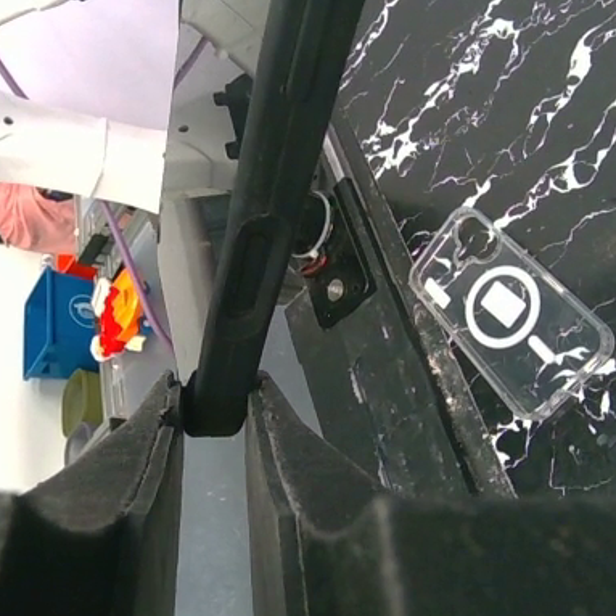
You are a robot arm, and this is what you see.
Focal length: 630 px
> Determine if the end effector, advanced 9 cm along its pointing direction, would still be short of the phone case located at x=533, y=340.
yes
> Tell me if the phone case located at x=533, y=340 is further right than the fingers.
yes
